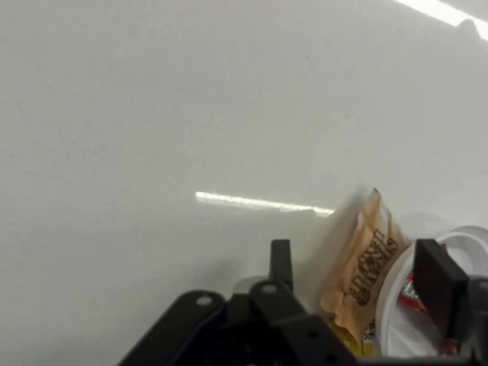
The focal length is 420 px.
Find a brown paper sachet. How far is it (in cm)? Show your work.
Location: (376, 246)
Endpoints: (338, 325), (390, 214)
Size in the image = √((390 - 338)² + (325 - 214)²) = 123 px
Real size ≈ 5.7 cm
Depth = focal length · real size / size in the image = 420 · 5.7 / 123 = 19.5 cm
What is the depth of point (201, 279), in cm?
16.9
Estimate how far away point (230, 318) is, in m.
0.12
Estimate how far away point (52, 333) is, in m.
0.15
